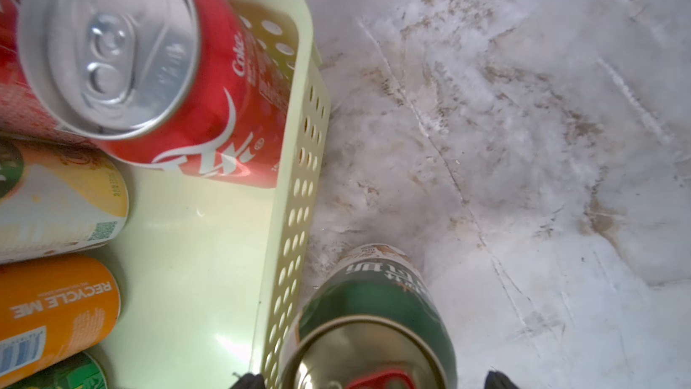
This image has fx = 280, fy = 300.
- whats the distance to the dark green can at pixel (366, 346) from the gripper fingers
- Around 1.7 centimeters to the dark green can at pixel (366, 346).
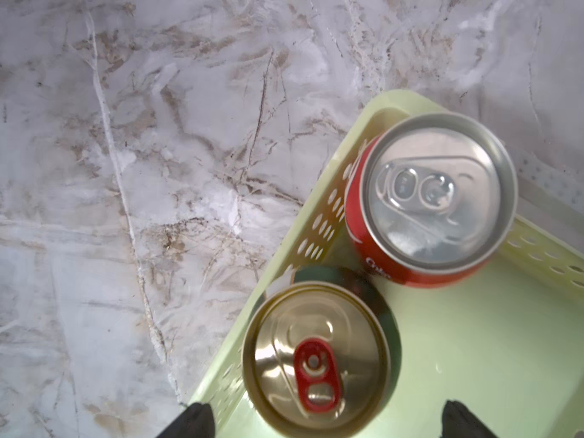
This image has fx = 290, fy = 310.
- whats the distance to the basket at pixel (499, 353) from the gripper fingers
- Around 16.1 centimeters to the basket at pixel (499, 353).
